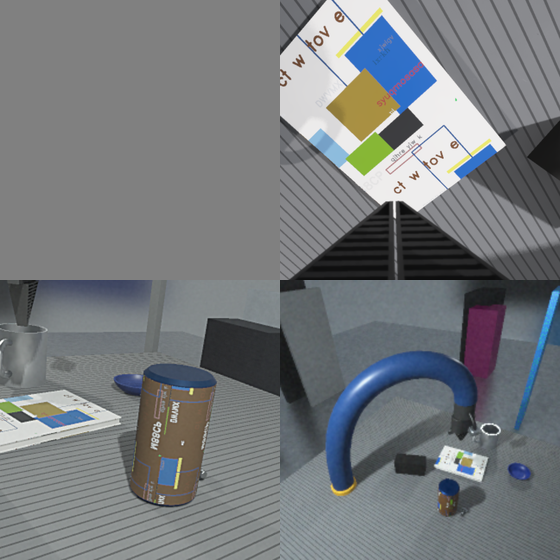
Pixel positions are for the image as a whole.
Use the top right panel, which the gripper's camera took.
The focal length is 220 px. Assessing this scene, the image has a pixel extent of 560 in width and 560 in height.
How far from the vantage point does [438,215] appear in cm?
25.1

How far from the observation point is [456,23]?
7.39 inches

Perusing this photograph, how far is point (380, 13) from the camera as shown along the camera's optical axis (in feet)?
0.55

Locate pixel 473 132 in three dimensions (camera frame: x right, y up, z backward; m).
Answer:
(0.047, 0.006, -0.212)

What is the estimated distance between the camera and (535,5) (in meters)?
0.19

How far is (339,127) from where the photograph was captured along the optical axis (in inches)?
7.60

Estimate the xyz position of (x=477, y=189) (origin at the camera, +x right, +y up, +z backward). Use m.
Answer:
(0.058, -0.052, -0.245)

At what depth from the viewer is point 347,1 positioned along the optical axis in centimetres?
16.1

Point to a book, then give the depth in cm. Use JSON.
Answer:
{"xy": [378, 102], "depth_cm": 19.0}

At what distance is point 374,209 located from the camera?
9.39 inches

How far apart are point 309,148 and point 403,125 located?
9.6 centimetres

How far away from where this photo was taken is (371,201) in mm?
235

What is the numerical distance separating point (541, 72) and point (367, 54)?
0.496 ft
